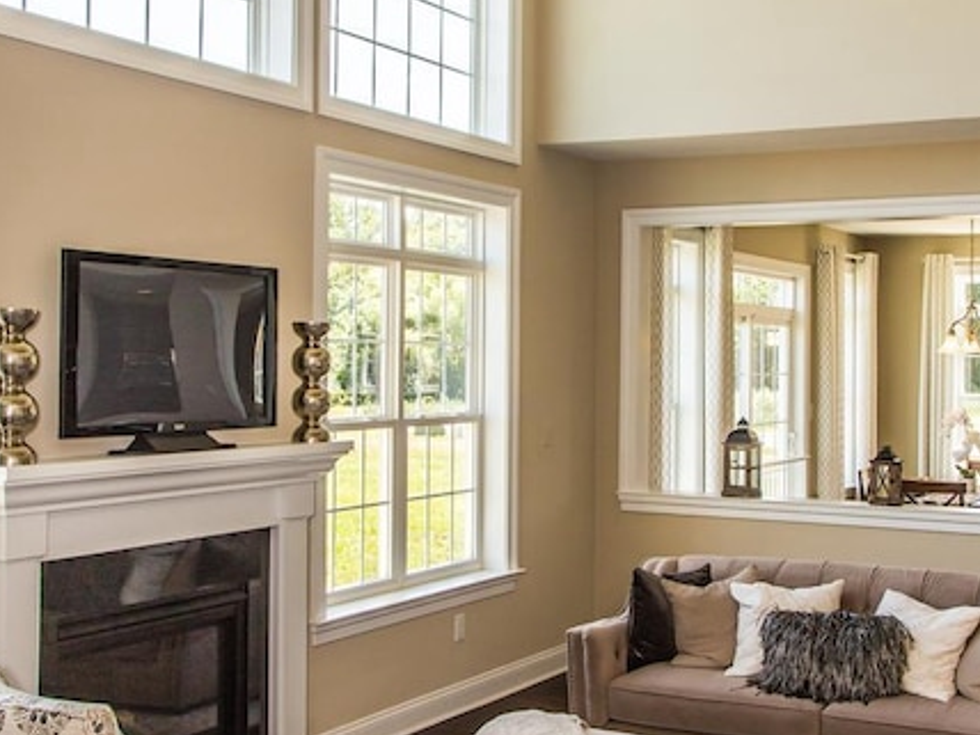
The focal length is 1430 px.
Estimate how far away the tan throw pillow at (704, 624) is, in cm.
559.0
